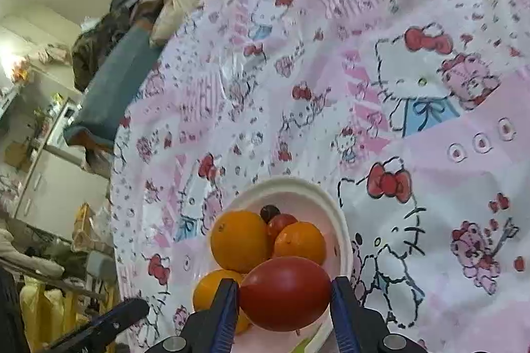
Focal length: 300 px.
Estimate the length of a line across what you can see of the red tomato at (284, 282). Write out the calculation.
True size ≈ 3.1 cm
Edge pixels: (284, 256), (284, 331)
Size in the image = 331 − 256 = 75 px
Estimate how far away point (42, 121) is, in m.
2.172
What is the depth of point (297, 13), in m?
0.387
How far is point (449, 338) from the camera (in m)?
0.164
